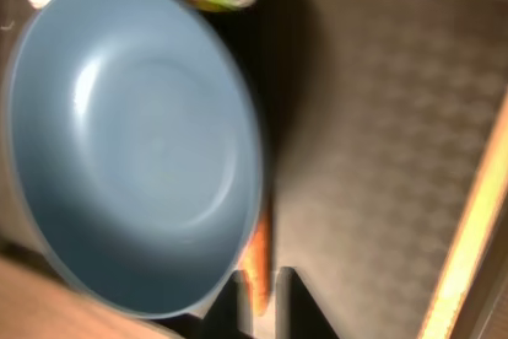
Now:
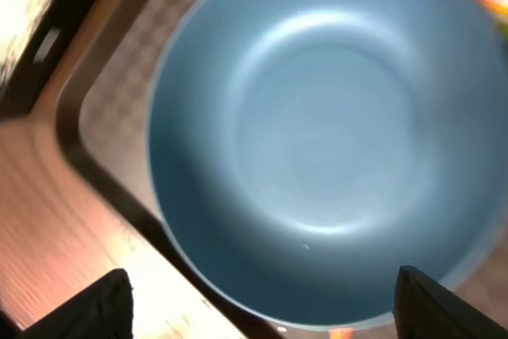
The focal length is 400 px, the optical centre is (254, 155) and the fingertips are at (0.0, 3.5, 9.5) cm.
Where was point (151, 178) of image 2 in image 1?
[49, 244]
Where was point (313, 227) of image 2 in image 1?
[190, 221]
